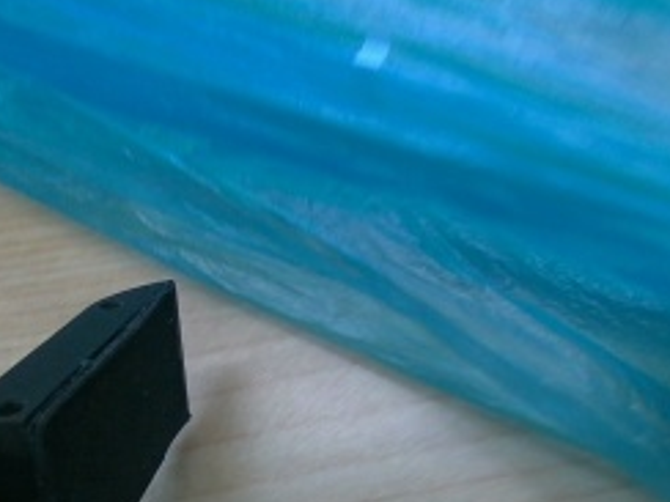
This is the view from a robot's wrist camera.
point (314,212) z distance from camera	5.0 inches
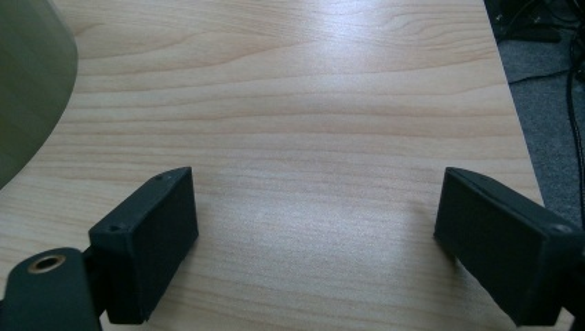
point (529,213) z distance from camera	2.5 inches
